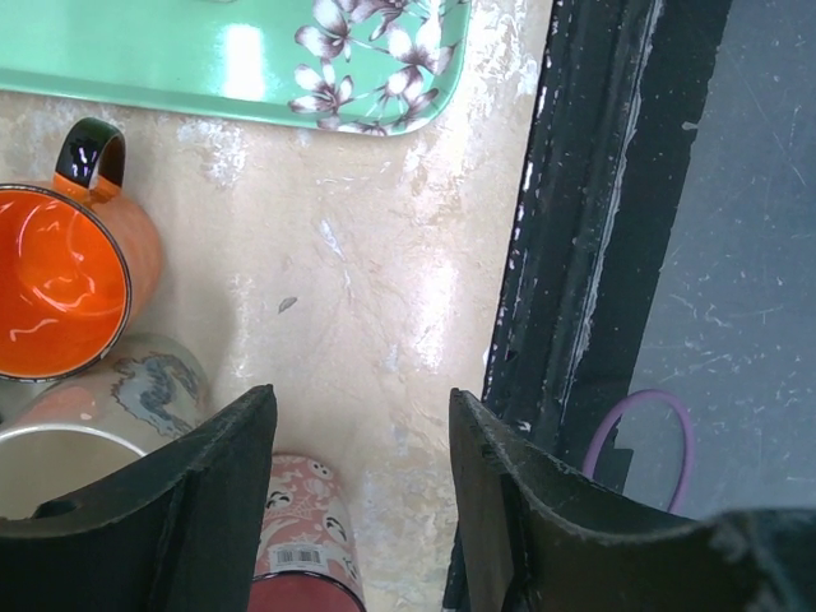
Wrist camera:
Question: From the camera's view, which side of the orange mug @ [21, 283] should I push, right or left, to slide it toward the pink mug @ [307, 529]?
Answer: Left.

Question: When shrinking the frame from the right edge only, which survives the crop longest, the cream mug @ [33, 473] or the pink mug @ [307, 529]?
Answer: The cream mug.

Question: Suppose you tipped the photo onto its side so its top edge faced right. Which of the orange mug @ [21, 283] or the pink mug @ [307, 529] would sit nearer the left edge?
Answer: The pink mug.

Question: Suppose the picture is shown in a mirror. Does the cream mug @ [33, 473] then appear on the left?
Answer: No.

Question: If I widen the canvas only on the side where the orange mug @ [21, 283] lies relative to the gripper, do I extend the left or right edge?
Answer: Left.

